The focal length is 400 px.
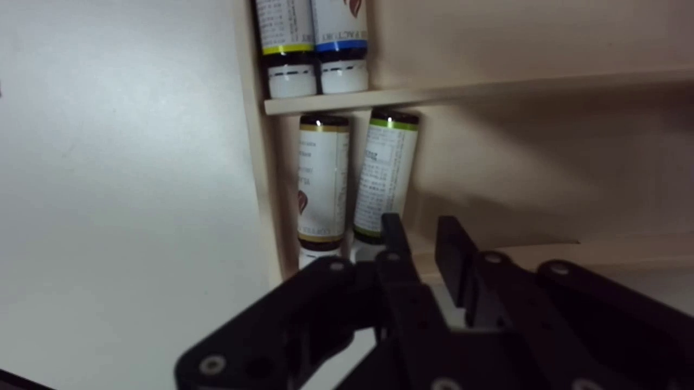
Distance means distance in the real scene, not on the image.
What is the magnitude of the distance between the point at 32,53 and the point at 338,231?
0.170m

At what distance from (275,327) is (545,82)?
165mm

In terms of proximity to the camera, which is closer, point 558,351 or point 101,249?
point 558,351

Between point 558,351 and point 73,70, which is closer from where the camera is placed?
point 558,351

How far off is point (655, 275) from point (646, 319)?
0.571 ft

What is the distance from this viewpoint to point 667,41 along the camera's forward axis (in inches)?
7.82

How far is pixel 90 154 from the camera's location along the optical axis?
204 millimetres

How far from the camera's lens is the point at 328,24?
0.173 metres

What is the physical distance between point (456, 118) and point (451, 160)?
0.021 m

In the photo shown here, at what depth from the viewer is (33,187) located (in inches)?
8.17

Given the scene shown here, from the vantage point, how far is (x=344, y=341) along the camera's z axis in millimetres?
123

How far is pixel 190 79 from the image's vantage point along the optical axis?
197 mm

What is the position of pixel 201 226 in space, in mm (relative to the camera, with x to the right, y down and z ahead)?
(-81, 16, 217)

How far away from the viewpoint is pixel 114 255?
21.9 cm

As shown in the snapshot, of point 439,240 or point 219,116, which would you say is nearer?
point 439,240

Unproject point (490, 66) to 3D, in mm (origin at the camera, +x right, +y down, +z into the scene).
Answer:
(70, -65, 199)

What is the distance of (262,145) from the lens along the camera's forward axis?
18.1 centimetres
